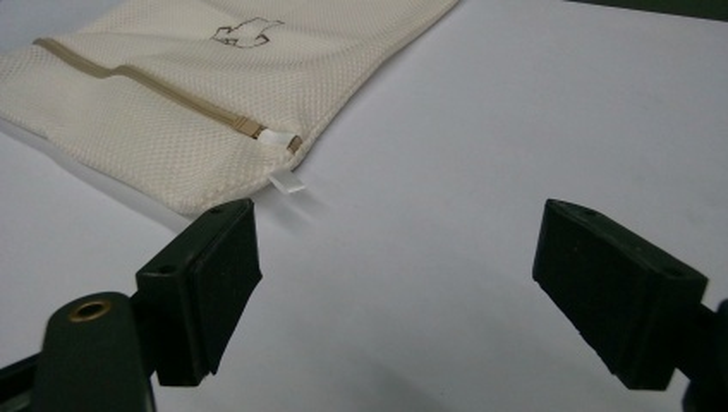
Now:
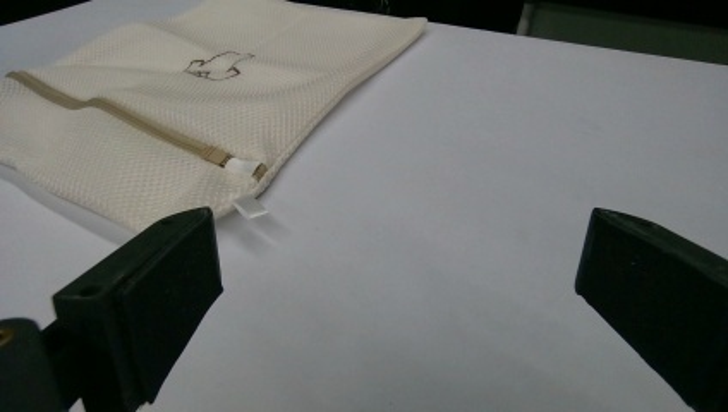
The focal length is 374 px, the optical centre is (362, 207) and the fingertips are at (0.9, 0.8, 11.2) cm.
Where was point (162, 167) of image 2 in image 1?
[193, 138]
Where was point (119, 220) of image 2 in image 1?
[151, 193]
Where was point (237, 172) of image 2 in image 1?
[271, 144]
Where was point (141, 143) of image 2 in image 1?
[171, 113]
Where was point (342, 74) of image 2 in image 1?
[378, 42]
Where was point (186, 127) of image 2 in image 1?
[216, 97]
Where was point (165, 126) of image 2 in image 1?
[195, 95]
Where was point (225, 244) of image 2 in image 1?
[262, 221]
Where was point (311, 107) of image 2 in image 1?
[346, 76]
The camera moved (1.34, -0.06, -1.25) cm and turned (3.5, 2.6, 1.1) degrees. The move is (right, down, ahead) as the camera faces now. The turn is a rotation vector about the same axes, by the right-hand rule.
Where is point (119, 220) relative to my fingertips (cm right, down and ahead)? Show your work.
Match in image 1: (151, 193)
Lens distortion: small
With the camera's turn undone = (151, 193) rotated by (-3.5, -2.6, -1.1) degrees = (128, 220)
Disparity in x = 128 − 119 = 9 px, too small to triangulate
Depth ≈ 20.1 cm
Right of the camera = (x − centre x) × depth / focal length = (119 − 362) × 20.1 / 374 = -13.1 cm
Down from the camera = (y − centre y) × depth / focal length = (220 − 207) × 20.1 / 374 = 0.7 cm
Offset = (right, down, depth) − fingertips = (-13.1, 0.7, 20.1) − (0.9, 0.8, 11.2) = (-14.0, -0.1, 8.9) cm
Between the fingers? no
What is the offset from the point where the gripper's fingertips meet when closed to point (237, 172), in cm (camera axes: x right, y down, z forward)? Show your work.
Match in image 1: (271, 144)
Lens distortion: small
With the camera's turn undone = (271, 144) rotated by (-3.5, -2.6, -1.1) degrees = (253, 169)
Disparity in x = 253 − 237 = 16 px
Pixels from centre = 253 − 362 = -109 px
Depth = (focal length × move right − pixels from centre × move ahead) / disparity = (374 × 1.34 − (-109) × (-1.25)) / 16 = (501.16 − 136.25) / 16 = 364.91 / 16 = 22.8 cm
Right of the camera = (x − centre x) × depth / focal length = (237 − 362) × 22.8 / 374 = -7.6 cm
Down from the camera = (y − centre y) × depth / focal length = (172 − 207) × 22.8 / 374 = -2.1 cm
Offset = (right, down, depth) − fingertips = (-7.6, -2.1, 22.8) − (0.9, 0.8, 11.2) = (-8.5, -2.9, 11.6) cm
Between the fingers? no
